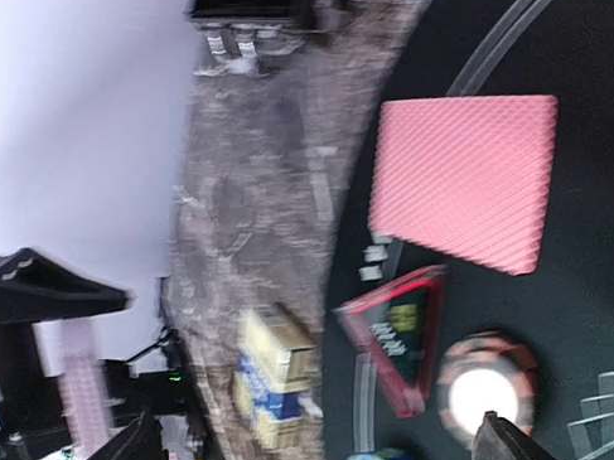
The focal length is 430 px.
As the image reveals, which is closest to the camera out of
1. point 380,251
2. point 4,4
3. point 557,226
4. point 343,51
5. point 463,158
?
point 557,226

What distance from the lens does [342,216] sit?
0.24 metres

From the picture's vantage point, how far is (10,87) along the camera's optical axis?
0.45 m

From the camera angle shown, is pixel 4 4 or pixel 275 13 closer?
pixel 275 13

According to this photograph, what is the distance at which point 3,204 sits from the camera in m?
0.52

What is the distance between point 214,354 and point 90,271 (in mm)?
318

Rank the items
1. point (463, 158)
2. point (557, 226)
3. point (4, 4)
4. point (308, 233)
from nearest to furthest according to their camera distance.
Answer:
point (557, 226)
point (463, 158)
point (308, 233)
point (4, 4)

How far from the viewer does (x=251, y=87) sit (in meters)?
0.36

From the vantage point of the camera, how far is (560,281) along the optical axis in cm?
12.6

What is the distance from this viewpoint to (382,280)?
0.21 meters

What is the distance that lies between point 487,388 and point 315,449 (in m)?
0.17

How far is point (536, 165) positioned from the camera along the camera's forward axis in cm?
13.4

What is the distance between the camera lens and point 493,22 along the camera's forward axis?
0.15 metres

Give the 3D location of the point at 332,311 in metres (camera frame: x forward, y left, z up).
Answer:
(0.247, -0.014, -0.047)

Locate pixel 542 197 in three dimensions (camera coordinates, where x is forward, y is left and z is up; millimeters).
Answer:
(132, -80, 11)

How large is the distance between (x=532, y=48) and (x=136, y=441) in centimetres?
17.0

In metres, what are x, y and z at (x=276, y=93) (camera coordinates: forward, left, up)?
(0.318, 0.023, 0.104)

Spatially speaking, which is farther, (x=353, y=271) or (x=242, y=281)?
(x=242, y=281)

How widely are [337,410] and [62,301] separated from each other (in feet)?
0.54

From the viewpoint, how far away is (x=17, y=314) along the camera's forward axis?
0.17 metres

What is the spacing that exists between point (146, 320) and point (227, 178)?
42.9cm

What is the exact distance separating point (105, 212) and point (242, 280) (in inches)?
13.57
